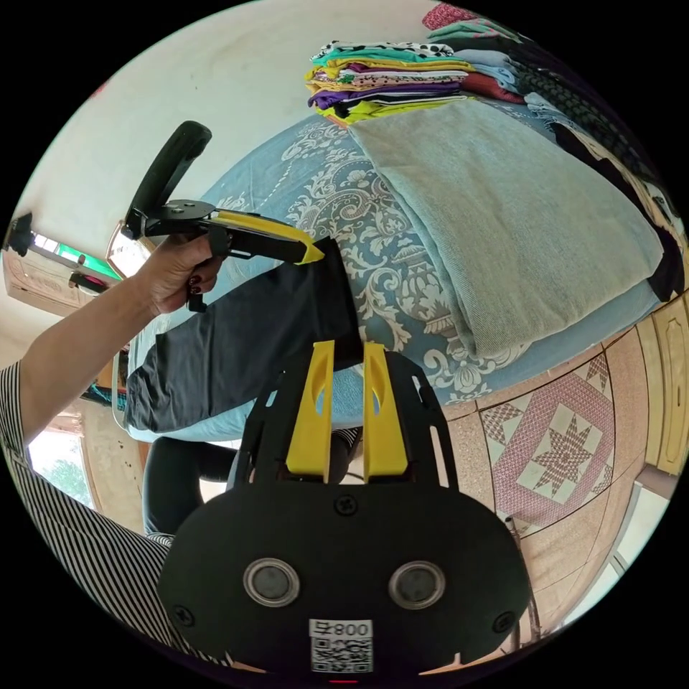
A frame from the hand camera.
how far away is pixel x=222, y=385 from the camera in this shot
I need it in cm. 34.7 centimeters
What's the camera depth reading for pixel x=418, y=340? I need it in cm. 23.0 centimeters
Compared with pixel x=449, y=498, is pixel x=522, y=377 closer to the camera? (Y/N) N
depth from camera for pixel x=468, y=262
I need it in cm. 17.9 centimeters
From the viewpoint of this shot, is pixel x=235, y=198 under 100 centimeters away? (Y/N) Y
From pixel x=449, y=498, how far is pixel x=222, y=385? I need it in cm. 40.9 centimeters
